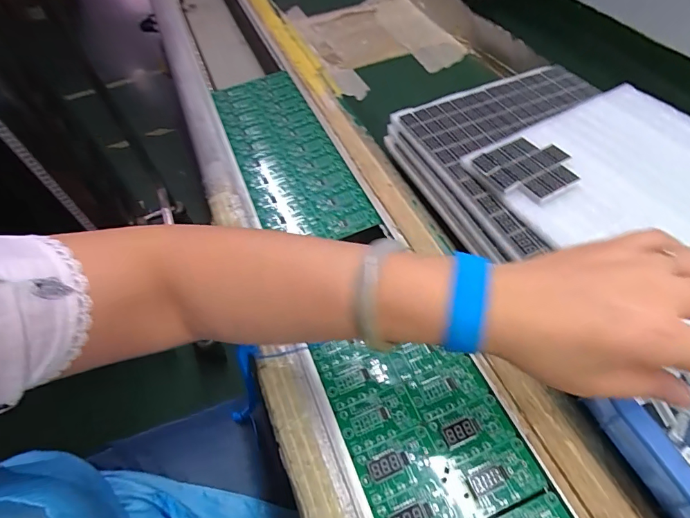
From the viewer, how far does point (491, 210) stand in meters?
0.368

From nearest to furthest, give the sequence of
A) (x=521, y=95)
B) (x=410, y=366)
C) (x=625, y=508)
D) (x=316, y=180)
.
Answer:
1. (x=625, y=508)
2. (x=410, y=366)
3. (x=521, y=95)
4. (x=316, y=180)

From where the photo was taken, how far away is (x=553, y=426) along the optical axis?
1.049 ft

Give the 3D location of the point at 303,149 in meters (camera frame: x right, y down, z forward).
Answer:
(-0.058, -0.152, 0.584)

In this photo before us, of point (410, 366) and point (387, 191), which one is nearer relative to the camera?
point (410, 366)

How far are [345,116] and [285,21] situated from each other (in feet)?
1.413

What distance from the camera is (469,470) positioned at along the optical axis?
313 millimetres

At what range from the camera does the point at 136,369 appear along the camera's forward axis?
126.4 cm

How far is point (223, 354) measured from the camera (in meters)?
1.281

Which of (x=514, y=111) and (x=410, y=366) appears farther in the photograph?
(x=514, y=111)

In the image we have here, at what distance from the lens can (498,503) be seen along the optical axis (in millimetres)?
299

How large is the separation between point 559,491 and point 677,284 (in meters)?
0.183

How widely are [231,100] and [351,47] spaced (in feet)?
0.808

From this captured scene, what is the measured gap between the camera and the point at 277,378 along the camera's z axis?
14.34 inches

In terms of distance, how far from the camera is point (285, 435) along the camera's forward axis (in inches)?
13.12

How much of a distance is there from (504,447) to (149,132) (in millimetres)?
2763

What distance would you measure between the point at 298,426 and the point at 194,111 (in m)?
0.524

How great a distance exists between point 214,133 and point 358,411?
1.543 feet

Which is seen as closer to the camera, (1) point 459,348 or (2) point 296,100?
(1) point 459,348

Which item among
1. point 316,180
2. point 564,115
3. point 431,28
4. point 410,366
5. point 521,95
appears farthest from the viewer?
point 431,28

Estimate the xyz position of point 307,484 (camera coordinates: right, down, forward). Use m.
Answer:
(-0.028, 0.167, 0.310)

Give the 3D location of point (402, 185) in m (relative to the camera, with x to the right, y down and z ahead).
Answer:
(0.069, -0.089, 0.503)

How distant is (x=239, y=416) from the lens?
52.5cm
